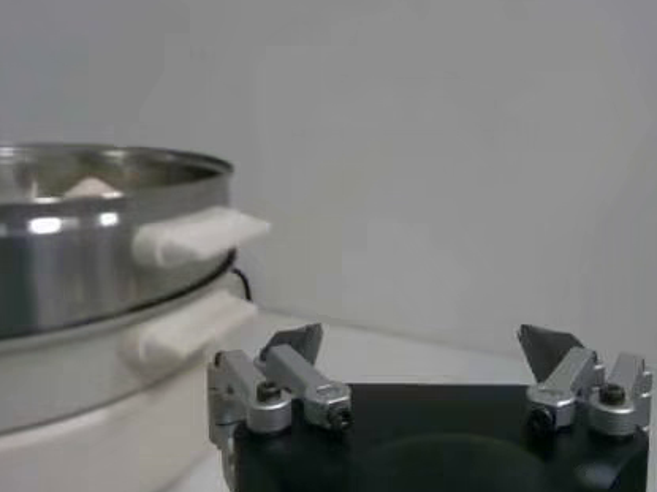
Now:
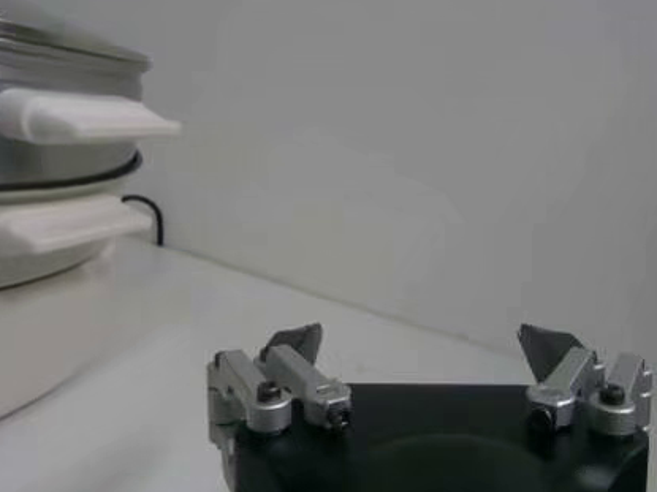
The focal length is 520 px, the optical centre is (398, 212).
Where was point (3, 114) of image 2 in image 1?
[142, 251]
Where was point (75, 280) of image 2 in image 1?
[200, 366]
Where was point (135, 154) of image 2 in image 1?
[230, 245]
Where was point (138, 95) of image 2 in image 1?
[230, 201]
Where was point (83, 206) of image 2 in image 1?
[202, 306]
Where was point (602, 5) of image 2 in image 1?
[628, 30]
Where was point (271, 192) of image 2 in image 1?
[342, 246]
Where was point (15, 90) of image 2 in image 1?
[146, 229]
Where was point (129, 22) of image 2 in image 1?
[195, 113]
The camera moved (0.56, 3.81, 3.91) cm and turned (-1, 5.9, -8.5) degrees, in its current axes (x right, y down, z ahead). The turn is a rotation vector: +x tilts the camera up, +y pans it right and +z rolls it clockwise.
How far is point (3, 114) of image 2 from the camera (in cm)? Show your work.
Match in image 1: (142, 251)
Lens distortion: small
Corrected for the turn = (142, 251) rotated by (1, -5.9, 8.5) degrees = (69, 199)
Shift in y = 199 - 114 = 85 px
Pixels from centre = 199 - 212 = -13 px
Depth = (focal length * move down - pixels from centre * move ahead) / shift = (520 * 3.81 - (-13) * 3.91) / 85 = (1981.2 - (-50.83)) / 85 = 2032.03 / 85 = 23.9 cm
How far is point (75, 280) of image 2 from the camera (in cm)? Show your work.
Match in image 1: (200, 366)
Lens distortion: small
Corrected for the turn = (200, 366) rotated by (1, -5.9, 8.5) degrees = (116, 327)
Shift in y = 327 - 280 = 47 px
Pixels from centre = 327 - 212 = 115 px
Depth = (focal length * move down - pixels from centre * move ahead) / shift = (520 * 3.81 - 115 * 3.91) / 47 = (1981.2 - 449.65) / 47 = 1531.55 / 47 = 32.6 cm
